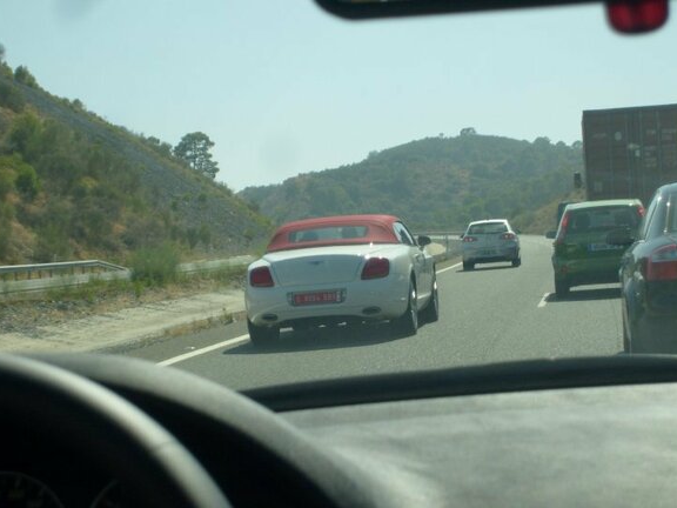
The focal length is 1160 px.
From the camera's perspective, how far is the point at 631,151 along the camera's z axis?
105ft

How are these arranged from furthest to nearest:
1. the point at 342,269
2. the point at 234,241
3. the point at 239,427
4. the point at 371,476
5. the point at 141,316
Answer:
the point at 234,241 > the point at 141,316 > the point at 342,269 > the point at 371,476 > the point at 239,427

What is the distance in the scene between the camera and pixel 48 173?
48.4 meters

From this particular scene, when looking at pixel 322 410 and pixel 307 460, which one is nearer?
pixel 307 460

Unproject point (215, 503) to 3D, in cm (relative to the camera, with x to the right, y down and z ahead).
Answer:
(-18, 37, 172)

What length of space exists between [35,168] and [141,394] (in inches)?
1897

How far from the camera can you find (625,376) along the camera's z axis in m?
4.14

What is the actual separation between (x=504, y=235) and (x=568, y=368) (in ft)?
92.7

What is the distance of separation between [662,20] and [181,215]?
2160 inches

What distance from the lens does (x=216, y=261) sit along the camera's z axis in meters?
29.0

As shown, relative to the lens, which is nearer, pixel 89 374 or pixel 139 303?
pixel 89 374

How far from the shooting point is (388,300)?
12692 mm

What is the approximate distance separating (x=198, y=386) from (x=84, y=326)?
564 inches

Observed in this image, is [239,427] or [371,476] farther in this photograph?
[371,476]

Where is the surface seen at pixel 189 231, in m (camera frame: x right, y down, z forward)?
(-6.56, -1.01, 51.11)

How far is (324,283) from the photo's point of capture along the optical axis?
41.2ft

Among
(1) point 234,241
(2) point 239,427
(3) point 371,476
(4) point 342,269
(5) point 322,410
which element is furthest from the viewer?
(1) point 234,241

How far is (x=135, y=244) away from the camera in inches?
1797

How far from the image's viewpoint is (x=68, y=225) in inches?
1693

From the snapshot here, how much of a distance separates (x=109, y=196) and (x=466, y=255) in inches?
832

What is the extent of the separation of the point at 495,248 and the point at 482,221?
1.47 meters

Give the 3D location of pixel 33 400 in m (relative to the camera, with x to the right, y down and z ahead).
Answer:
(-0.47, 0.23, 1.80)

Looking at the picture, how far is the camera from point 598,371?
4.13 m
